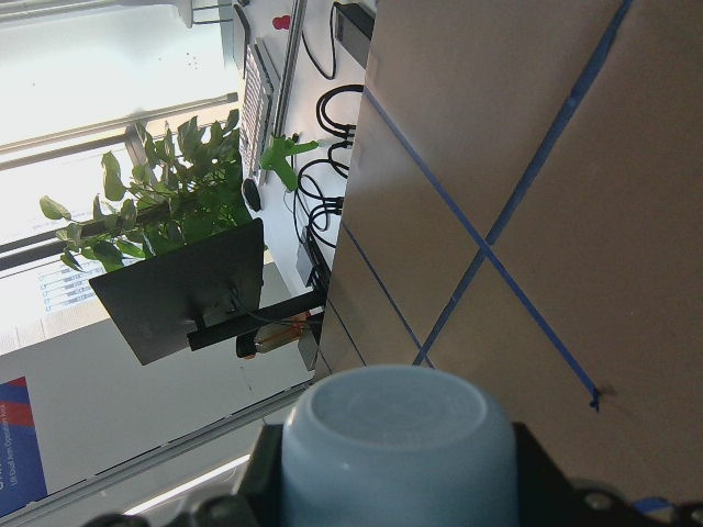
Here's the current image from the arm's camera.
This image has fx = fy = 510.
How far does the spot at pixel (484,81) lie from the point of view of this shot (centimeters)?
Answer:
~40.2 cm
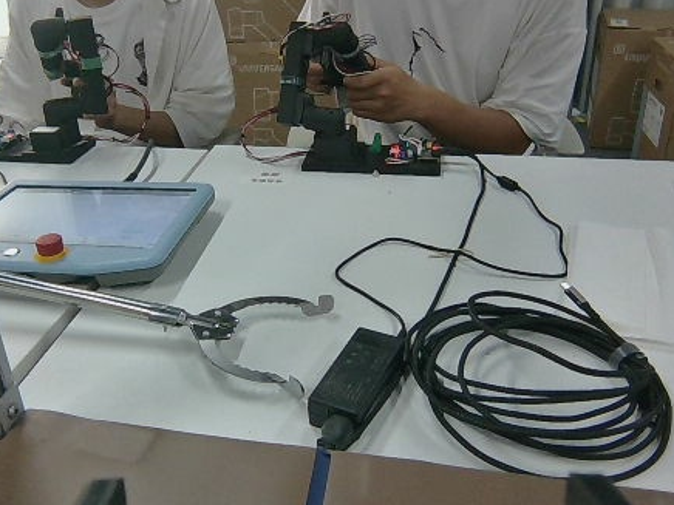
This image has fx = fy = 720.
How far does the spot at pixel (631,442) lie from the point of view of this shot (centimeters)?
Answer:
~57.0 cm
